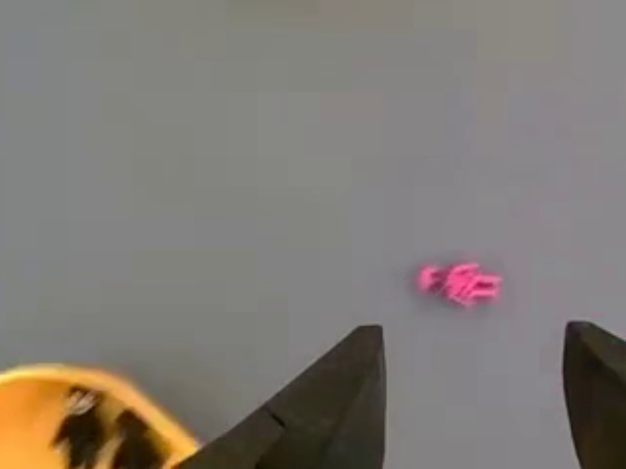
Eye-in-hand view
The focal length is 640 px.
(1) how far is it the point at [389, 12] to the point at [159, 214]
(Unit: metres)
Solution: around 0.132 metres
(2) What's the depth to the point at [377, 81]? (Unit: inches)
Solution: around 11.1 inches
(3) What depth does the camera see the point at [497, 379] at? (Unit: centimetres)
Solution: around 27.5 centimetres
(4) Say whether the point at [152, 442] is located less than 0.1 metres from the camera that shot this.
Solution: no
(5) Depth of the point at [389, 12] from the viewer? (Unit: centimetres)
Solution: around 28.4 centimetres
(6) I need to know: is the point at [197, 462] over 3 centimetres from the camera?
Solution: yes
